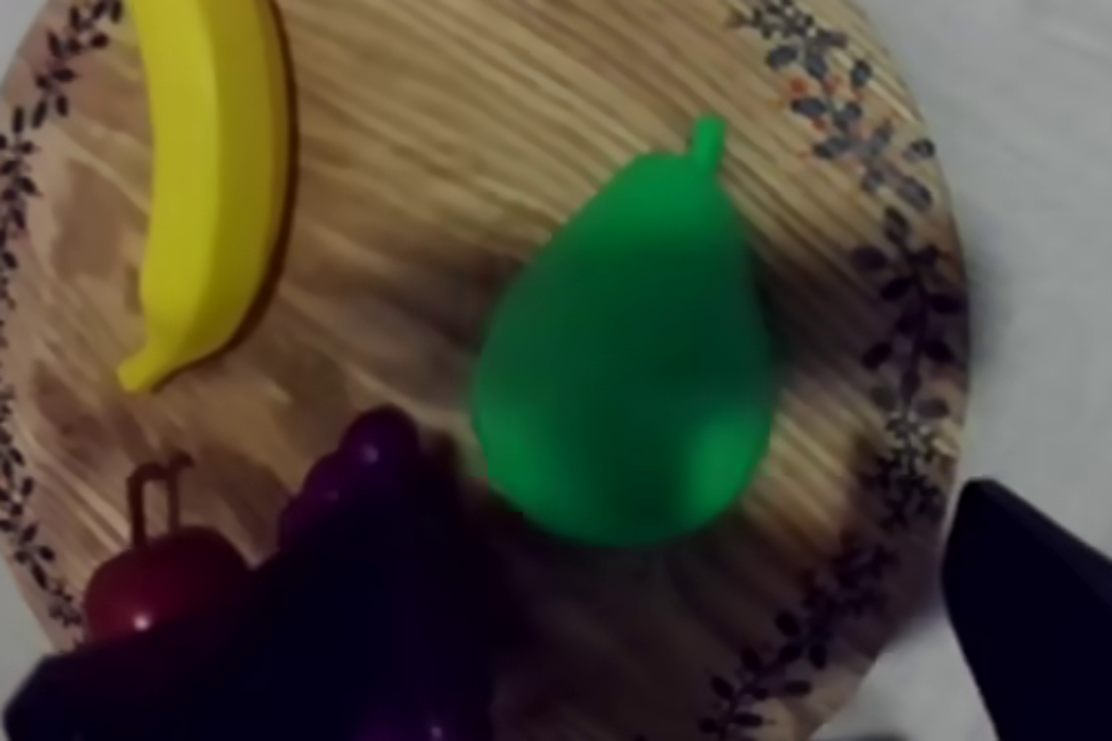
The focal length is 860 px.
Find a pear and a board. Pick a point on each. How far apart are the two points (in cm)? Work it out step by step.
Pear: pixel (625, 389), depth ≈ 16.6 cm
Board: pixel (521, 40), depth ≈ 21.7 cm
Offset across the image ≈ 9.4 cm
Depth offset = 21.7 - 16.6 = 5.1 cm
Straight-line distance = √(offset across the image² + depth offset²) = √(9.4² + 5.1²) = 10.7 cm
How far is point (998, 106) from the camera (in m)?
0.216
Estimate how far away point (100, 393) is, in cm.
23.3
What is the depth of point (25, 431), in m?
0.231
